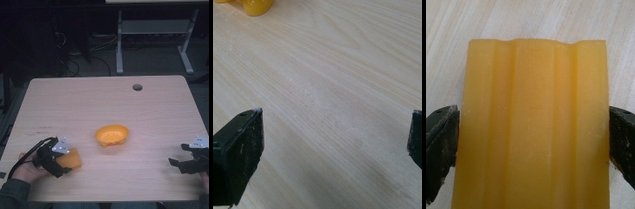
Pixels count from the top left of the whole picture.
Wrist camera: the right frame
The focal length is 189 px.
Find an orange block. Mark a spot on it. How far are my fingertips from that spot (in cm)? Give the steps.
Where the fingertips would meet: pixel (530, 115), depth ≈ 11.2 cm
Orange block: pixel (532, 126), depth ≈ 7.8 cm
Ahead = object depth - fingertip depth = 7.8 - 11.2 = -3.4 cm
Right of the fingertips ≈ -0.2 cm
Down from the fingertips ≈ 0.3 cm
Total distance = √(ahead² + right² + down²) = √((-3.4)² + (-0.2)² + 0.3²) = 3.4 cm
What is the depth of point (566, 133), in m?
0.079
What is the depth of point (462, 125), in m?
0.082
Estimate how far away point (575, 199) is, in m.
0.075
